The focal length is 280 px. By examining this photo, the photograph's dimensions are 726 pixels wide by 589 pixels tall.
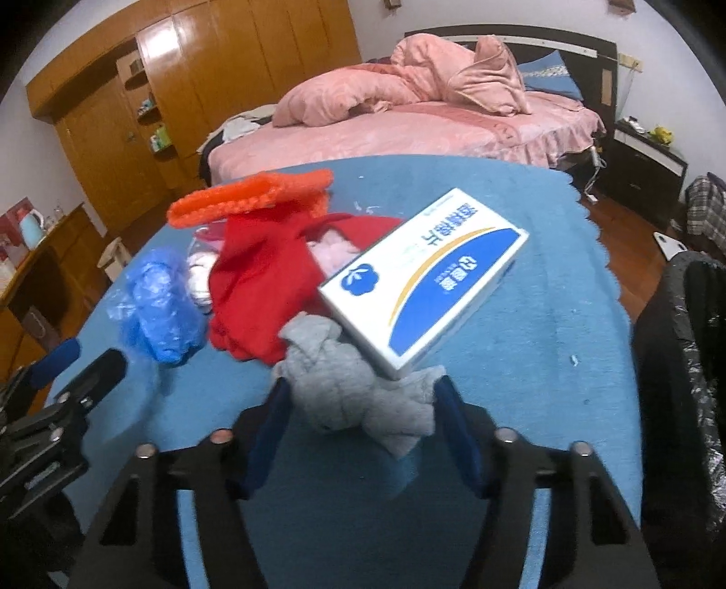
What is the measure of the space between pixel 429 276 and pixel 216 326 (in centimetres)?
12.8

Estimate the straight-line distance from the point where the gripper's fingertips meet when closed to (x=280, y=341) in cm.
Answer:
4.8

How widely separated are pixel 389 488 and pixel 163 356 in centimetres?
15.8

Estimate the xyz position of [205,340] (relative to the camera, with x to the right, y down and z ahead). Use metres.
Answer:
(-0.112, 0.022, 0.176)

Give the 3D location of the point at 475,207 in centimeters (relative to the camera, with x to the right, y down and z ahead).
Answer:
(6.4, -5.8, 14.2)

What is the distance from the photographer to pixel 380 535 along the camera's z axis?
87mm

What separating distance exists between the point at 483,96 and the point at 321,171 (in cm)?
81.9

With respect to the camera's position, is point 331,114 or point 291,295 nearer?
point 291,295

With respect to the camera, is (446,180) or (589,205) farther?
(589,205)

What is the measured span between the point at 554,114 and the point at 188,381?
1.46 metres

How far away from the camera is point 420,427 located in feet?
0.32

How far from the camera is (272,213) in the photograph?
0.16m

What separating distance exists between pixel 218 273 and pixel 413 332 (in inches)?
4.18

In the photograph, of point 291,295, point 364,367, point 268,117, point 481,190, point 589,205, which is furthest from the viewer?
point 268,117

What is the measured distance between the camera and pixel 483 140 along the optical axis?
22.36 inches

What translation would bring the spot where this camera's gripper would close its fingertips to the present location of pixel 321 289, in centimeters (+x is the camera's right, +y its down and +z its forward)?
(-2.1, -4.6, 0.2)

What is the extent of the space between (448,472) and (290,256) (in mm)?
127

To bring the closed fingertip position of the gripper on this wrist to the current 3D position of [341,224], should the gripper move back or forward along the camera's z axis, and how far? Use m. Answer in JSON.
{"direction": "forward", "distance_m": 0.033}

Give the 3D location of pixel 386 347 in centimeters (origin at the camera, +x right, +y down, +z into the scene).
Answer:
(1.0, 1.6, 11.4)

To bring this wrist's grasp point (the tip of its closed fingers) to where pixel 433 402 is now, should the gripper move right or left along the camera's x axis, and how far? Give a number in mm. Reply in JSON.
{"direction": "right", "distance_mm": 27}

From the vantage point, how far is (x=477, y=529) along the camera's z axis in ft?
0.26

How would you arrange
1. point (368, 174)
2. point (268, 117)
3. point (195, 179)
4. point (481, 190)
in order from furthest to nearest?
point (195, 179) → point (268, 117) → point (368, 174) → point (481, 190)

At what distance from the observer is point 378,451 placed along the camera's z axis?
0.11 m

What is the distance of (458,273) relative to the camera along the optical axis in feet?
0.41

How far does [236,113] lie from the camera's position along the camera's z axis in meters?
2.12

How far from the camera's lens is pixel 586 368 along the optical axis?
11.3cm

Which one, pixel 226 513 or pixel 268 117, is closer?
pixel 226 513
